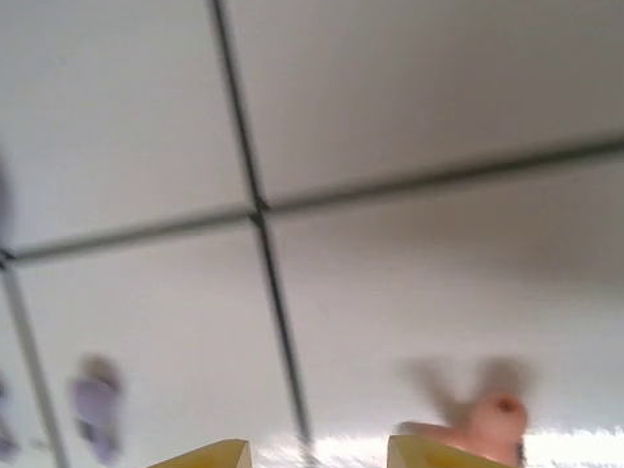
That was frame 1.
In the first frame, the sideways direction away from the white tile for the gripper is right.
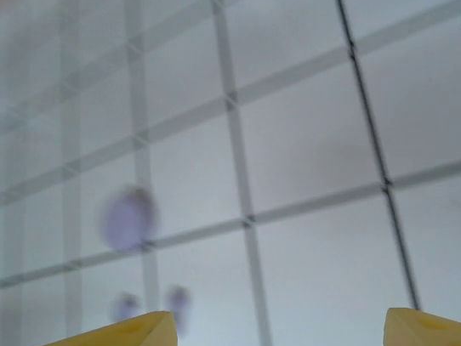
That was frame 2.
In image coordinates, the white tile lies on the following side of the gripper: right.
